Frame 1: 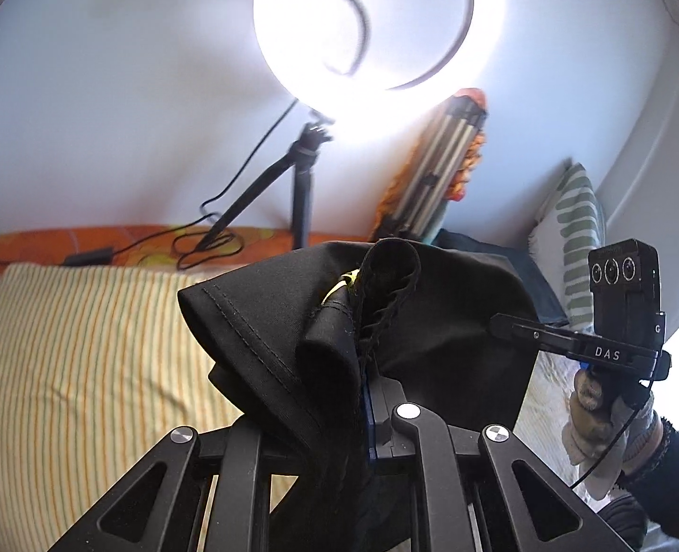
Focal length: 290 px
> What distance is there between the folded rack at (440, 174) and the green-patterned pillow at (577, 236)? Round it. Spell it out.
fifty-eight centimetres
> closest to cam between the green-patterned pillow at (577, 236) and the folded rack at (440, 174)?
the folded rack
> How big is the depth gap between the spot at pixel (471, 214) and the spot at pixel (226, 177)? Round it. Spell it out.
twenty-eight centimetres
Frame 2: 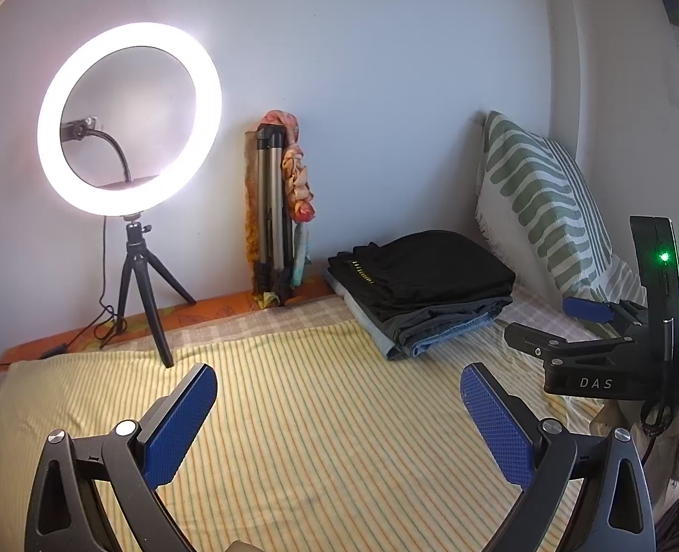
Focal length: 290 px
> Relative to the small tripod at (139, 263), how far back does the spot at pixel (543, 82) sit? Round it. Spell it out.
thirty-five centimetres
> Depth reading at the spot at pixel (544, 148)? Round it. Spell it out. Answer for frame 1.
fifty-three centimetres
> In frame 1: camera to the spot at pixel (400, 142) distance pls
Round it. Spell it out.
forty centimetres
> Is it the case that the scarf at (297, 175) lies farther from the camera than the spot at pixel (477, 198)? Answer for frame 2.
no
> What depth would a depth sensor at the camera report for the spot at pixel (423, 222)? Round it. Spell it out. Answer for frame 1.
forty-three centimetres
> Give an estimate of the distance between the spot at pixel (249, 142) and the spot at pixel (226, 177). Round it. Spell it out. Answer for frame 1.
five centimetres
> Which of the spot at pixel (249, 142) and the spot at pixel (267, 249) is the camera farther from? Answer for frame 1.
the spot at pixel (267, 249)
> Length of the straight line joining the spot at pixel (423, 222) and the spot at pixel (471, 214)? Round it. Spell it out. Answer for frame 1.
twenty-six centimetres
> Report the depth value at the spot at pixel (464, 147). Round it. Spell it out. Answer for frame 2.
sixty-five centimetres
